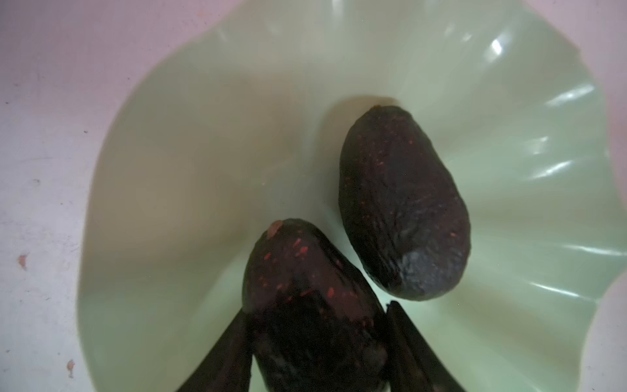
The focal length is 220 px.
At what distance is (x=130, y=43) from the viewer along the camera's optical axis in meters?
0.12

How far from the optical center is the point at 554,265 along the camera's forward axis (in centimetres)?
11.3

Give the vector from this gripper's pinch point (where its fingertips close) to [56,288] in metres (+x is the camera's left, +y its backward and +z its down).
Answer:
(0.145, -0.030, 0.000)

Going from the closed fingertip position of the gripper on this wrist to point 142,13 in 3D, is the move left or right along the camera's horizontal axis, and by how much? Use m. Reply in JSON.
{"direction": "left", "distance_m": 0.091}

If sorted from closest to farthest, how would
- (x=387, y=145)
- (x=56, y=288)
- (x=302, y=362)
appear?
(x=302, y=362) < (x=387, y=145) < (x=56, y=288)

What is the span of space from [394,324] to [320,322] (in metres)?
0.03

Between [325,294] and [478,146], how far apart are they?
0.310 feet

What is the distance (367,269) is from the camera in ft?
0.36

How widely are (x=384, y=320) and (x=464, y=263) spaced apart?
0.05 m

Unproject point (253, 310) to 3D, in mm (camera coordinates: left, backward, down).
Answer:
(23, -81, 41)

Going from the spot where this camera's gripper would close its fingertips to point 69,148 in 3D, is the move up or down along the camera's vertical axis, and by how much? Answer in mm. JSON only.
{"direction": "up", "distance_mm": 73}

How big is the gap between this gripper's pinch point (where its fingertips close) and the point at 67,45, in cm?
17.6

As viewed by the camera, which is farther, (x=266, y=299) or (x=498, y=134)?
(x=498, y=134)

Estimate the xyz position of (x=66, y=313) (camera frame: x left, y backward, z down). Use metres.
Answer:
(0.143, -0.126, 0.065)

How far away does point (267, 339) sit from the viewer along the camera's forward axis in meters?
0.08

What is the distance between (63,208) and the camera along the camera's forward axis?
0.393 feet

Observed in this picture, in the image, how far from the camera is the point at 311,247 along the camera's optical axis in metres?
0.09

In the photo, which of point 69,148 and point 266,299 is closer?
point 266,299

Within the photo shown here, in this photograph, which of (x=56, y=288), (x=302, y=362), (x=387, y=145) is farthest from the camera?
(x=56, y=288)

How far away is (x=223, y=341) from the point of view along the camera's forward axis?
2.83 inches

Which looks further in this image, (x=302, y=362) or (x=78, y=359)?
(x=78, y=359)

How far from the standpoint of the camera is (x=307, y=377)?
2.86 inches

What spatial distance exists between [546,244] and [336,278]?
0.11 meters

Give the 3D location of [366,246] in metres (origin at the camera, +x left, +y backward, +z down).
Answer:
(-0.025, -0.105, 0.024)

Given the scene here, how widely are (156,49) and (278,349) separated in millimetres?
150

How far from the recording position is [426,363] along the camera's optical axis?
64mm
